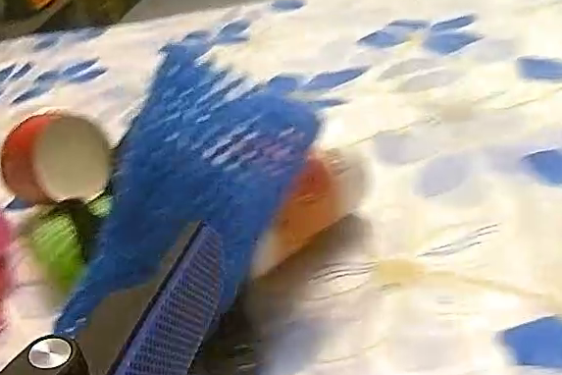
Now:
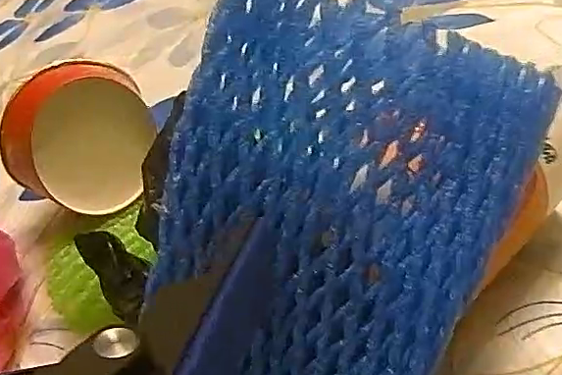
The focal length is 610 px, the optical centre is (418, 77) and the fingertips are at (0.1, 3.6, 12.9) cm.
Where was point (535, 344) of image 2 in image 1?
[332, 284]
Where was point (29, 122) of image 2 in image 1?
[30, 142]
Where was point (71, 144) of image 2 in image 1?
[62, 158]
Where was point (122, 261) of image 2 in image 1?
[93, 217]
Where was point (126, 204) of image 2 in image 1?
[92, 201]
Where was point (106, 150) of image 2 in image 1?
[82, 165]
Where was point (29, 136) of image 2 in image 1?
[31, 151]
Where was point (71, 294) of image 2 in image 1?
[49, 251]
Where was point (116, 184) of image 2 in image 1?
[87, 187]
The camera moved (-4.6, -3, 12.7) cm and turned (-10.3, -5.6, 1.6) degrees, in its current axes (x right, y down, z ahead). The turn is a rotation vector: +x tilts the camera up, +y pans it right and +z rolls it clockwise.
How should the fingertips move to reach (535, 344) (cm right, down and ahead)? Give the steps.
Same point in image 1: (332, 284)
Lens distortion: significant, but it mostly cancels in the depth
Corrected for the turn = (332, 284) rotated by (10.3, 5.6, -1.6) degrees = (399, 168)
Shift in y = 168 - 344 = -176 px
Pixels from centre = 168 - 77 = 91 px
Depth = (focal length × move down - pixels from centre × move ahead) / shift = (610 × (-3) - 91 × 12.7) / (-176) = (-1830 - 1155.7) / (-176) = -2985.7 / (-176) = 17.0 cm
Right of the camera ≈ 3.5 cm
Down from the camera ≈ 8.1 cm
Offset = (right, down, depth) - fingertips = (3.5, 8.1, 17.0) - (0.1, 3.6, 12.9) = (3.4, 4.5, 4.1) cm
If I closed now, would that point be between the fingertips? no
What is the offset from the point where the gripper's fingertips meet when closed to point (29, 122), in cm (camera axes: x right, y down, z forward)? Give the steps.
Same point in image 1: (30, 142)
Lens distortion: too large to triangulate
Estimated depth ≈ 19.3 cm
Right of the camera ≈ -14.5 cm
Down from the camera ≈ 1.7 cm
Offset = (right, down, depth) - fingertips = (-14.5, 1.7, 19.3) - (0.1, 3.6, 12.9) = (-14.6, -1.9, 6.4) cm
If I closed now, would that point be between the fingertips? no
